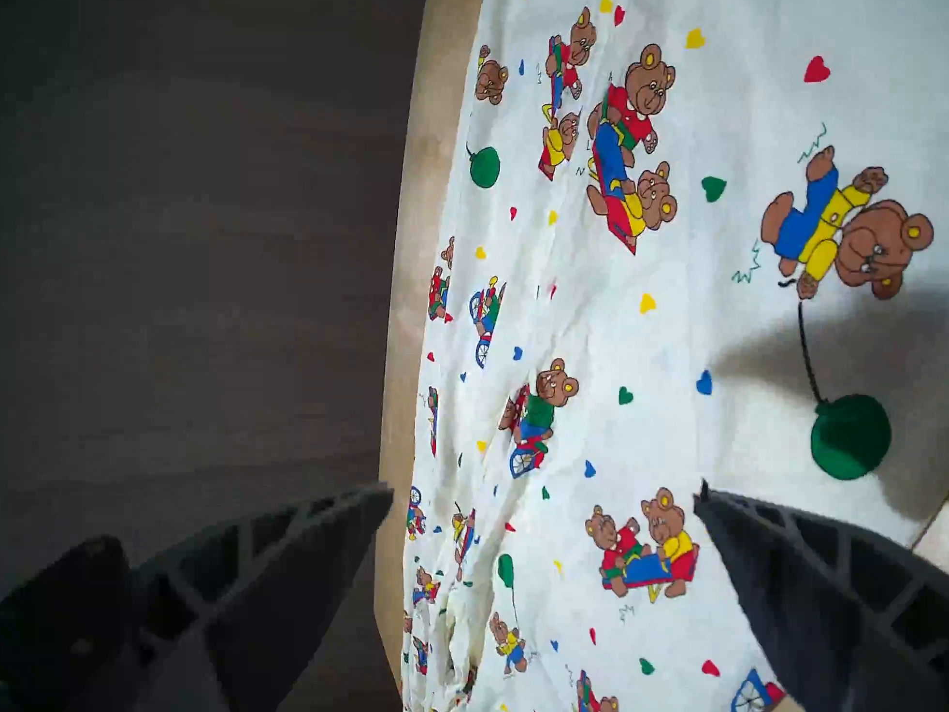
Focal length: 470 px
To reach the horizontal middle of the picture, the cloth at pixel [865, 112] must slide left.
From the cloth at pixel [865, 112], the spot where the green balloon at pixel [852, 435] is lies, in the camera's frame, 1 millimeter to the left, 96 millimeters down and 12 millimeters forward.
